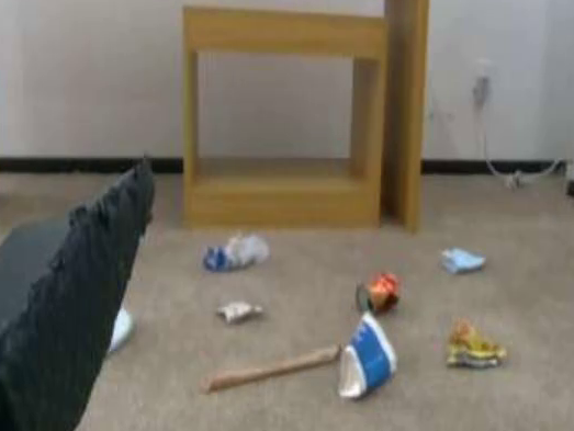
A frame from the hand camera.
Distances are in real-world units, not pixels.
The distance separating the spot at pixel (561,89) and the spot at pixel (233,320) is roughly 72.2 inches.
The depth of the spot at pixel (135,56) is 79.7 inches.
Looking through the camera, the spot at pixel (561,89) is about 87.4 inches away.
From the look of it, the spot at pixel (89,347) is 3.5 inches from the camera.
